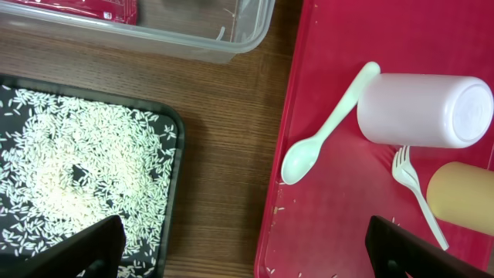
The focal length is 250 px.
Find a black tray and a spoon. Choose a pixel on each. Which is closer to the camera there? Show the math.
Black tray: at (12, 81), depth ≈ 21.0 cm
Spoon: at (301, 157), depth ≈ 26.0 cm
Depths: 21.0 < 26.0
Closer: black tray
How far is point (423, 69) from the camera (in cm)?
28.5
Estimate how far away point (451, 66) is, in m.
0.292
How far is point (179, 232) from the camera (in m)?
0.255
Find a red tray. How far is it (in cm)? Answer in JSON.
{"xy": [421, 35], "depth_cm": 28.1}
